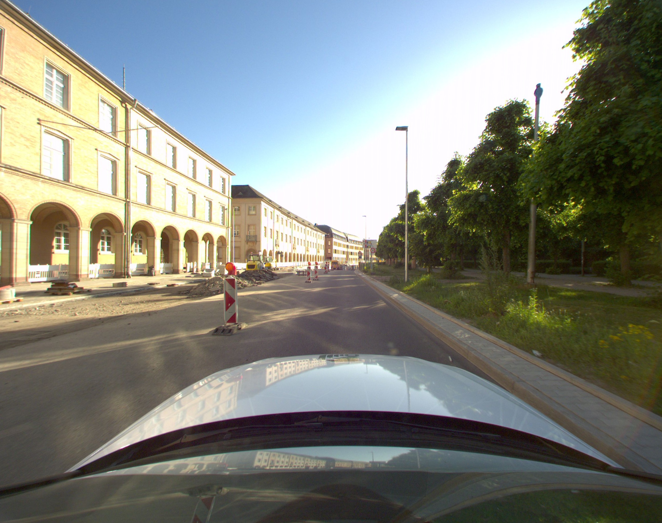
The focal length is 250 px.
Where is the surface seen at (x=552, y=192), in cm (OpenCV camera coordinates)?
(721, -223, 824)

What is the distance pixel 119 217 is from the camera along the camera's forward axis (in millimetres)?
18384

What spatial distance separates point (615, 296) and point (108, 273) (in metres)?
29.4

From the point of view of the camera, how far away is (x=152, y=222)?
70.4ft

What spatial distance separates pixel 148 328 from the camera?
5.76 m

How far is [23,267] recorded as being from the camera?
1287 centimetres

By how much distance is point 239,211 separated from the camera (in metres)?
47.0

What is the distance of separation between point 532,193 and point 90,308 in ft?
54.0

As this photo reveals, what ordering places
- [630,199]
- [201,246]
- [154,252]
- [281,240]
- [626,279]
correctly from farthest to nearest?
[281,240]
[201,246]
[154,252]
[626,279]
[630,199]

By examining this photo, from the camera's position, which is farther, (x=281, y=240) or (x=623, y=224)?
(x=281, y=240)

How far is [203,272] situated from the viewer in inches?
1082

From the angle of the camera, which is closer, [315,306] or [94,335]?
[94,335]

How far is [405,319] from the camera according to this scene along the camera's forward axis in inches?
264

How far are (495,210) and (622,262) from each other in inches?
332

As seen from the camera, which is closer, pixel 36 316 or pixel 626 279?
pixel 36 316

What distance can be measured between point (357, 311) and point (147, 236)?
2238cm

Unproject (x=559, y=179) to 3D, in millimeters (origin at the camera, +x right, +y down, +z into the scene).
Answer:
(6199, -2206, 6848)

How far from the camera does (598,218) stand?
14.1m

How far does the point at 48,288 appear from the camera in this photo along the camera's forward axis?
12502 mm

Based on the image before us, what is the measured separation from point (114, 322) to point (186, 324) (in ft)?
6.71

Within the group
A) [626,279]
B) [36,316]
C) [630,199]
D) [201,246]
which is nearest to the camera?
[630,199]

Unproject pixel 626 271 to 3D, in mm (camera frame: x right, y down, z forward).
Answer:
(16323, 630, 13903)

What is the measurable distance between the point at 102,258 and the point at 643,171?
30.3 m
